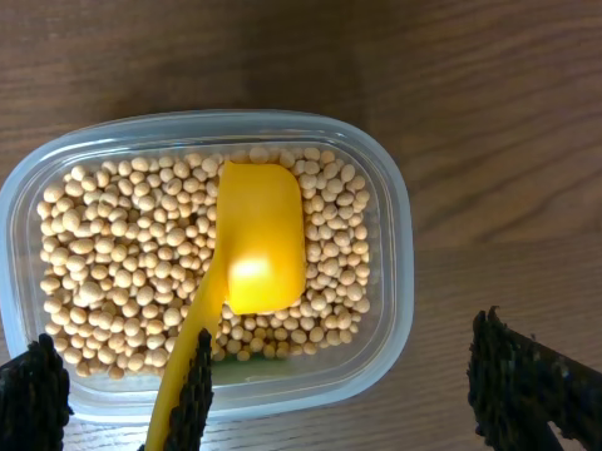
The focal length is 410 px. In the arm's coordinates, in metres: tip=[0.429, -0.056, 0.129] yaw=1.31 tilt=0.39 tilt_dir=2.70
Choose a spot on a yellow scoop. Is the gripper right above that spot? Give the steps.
Yellow scoop: pixel (255, 274)
Spot straight below the gripper: (244, 306)
Offset right in the image ≈ 0.004 m
Offset up in the image ≈ 0.013 m
Image right, in the arm's axes = (cos(yaw), sin(yaw)) = (cos(1.31), sin(1.31)) = (0.258, 0.966)
Image up, in the arm's axes = (-sin(yaw), cos(yaw)) = (-0.966, 0.258)
Move = offset right × image right + offset up × image up = 0.004 × (0.258, 0.966) + 0.013 × (-0.966, 0.258) = (-0.012, 0.007) m
Goal = tip + move = (0.429, -0.056) + (-0.012, 0.007) = (0.417, -0.049) m
Length of the move = √((-0.012)² + 0.007²) = 0.014 m
Lined up (within 0.02 m)? 0.014 < 0.02, so yes
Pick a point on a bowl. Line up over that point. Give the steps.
Bowl: pixel (264, 387)
Spot straight below the gripper: (244, 306)
Offset right in the image ≈ 0.007 m
Offset up in the image ≈ -0.035 m
Image right, in the arm's axes = (cos(yaw), sin(yaw)) = (cos(1.31), sin(1.31)) = (0.258, 0.966)
Image up, in the arm's axes = (-sin(yaw), cos(yaw)) = (-0.966, 0.258)
Move = offset right × image right + offset up × image up = 0.007 × (0.258, 0.966) + (-0.035) × (-0.966, 0.258) = (0.036, -0.002) m
Goal = tip + move = (0.429, -0.056) + (0.036, -0.002) = (0.465, -0.058) m
Length of the move = √(0.036² + (-0.002)²) = 0.036 m
Lined up to begin with (within 0.02 m)? 0.036 ≥ 0.02, so no
